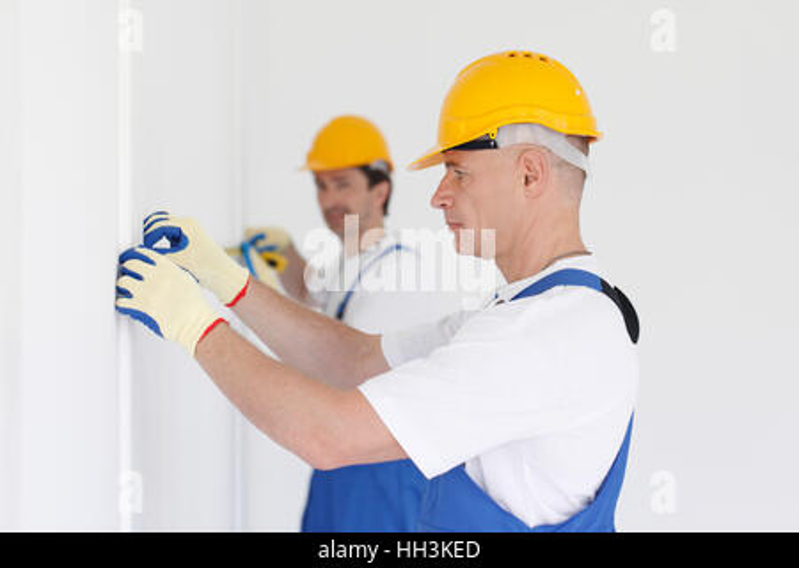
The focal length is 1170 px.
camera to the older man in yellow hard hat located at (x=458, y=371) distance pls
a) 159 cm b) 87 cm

a

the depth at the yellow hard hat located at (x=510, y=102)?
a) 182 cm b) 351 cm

a

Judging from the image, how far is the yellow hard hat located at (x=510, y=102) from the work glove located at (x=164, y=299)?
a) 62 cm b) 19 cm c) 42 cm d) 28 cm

a

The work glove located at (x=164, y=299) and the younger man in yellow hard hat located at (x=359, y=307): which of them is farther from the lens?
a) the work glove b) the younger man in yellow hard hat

b

